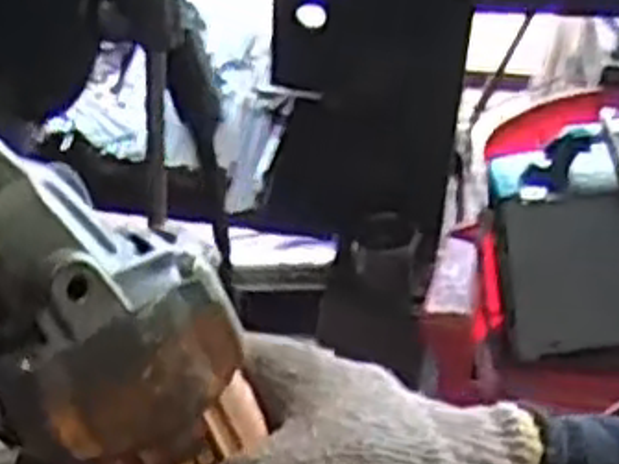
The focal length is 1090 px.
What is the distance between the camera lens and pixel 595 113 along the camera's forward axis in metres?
1.49

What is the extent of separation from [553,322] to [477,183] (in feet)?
1.67

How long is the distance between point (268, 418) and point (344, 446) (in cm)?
3.2

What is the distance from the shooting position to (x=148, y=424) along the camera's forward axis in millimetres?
300

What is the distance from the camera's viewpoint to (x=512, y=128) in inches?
59.28

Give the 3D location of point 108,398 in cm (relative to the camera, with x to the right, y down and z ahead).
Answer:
(-5.5, 4.5, 29.4)

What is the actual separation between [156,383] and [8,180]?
0.07 meters

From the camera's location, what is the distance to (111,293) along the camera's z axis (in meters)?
0.29

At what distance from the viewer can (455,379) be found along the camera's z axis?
1564 mm

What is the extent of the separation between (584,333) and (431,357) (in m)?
0.21

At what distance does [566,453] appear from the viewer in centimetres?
35.5

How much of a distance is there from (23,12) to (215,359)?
405mm

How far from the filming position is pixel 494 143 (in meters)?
1.52

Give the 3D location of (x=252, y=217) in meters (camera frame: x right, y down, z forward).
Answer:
(-0.084, -0.021, 1.604)

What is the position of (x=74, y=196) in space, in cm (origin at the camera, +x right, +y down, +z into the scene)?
(-6.6, -1.0, 30.7)

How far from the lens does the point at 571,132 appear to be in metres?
1.46

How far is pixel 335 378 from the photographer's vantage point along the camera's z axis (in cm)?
35.2
